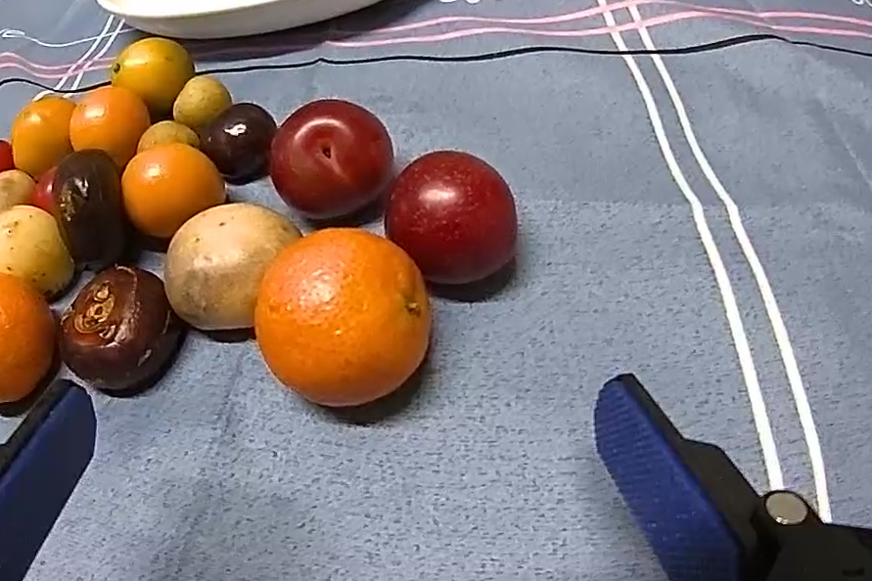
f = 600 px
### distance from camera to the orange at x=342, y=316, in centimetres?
13.5 centimetres

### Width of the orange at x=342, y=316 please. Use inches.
1.7 inches

